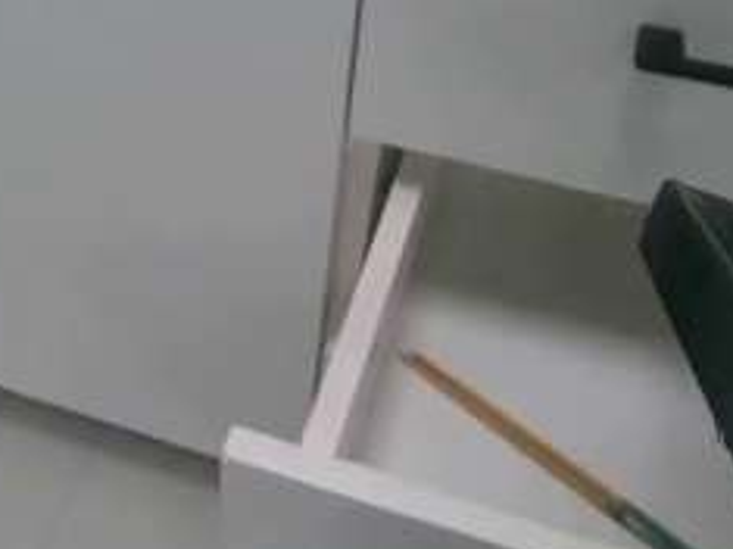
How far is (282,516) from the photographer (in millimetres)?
485

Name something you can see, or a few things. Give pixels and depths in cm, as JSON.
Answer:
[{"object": "white drawer", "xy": [366, 332], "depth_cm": 56.0}]

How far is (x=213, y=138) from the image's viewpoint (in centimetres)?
62.7

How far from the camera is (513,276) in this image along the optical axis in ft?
2.521

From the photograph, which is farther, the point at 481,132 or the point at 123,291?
the point at 123,291

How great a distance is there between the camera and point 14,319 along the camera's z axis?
2.757 ft

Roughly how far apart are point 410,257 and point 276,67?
0.145 metres

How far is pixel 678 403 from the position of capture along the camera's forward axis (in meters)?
0.715

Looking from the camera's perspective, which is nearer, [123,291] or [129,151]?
[129,151]

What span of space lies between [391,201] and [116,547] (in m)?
0.516

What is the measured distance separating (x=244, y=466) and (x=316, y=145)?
220 millimetres

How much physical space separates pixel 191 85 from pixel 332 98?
0.276 ft

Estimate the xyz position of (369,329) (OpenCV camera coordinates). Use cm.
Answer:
(-0.2, 2.8, 56.2)

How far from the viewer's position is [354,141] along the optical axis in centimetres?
60.6

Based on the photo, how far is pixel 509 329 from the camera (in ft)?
2.429

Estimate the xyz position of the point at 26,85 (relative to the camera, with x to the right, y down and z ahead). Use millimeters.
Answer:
(-215, -119, 628)

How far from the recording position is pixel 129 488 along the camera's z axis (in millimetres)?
1000

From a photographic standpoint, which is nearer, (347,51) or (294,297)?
(347,51)
